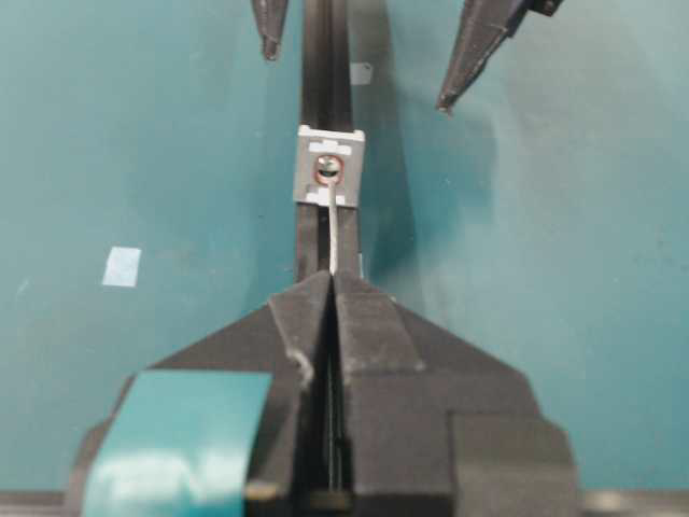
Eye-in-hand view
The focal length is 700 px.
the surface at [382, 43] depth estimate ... 0.355 m
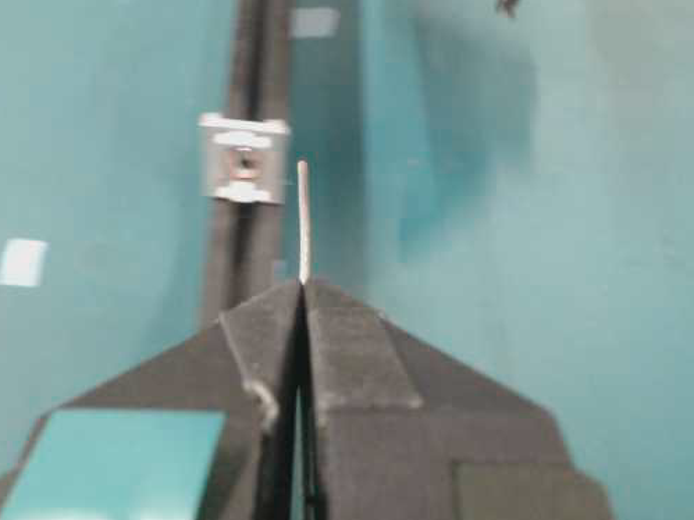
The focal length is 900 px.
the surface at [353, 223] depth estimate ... 0.293 m
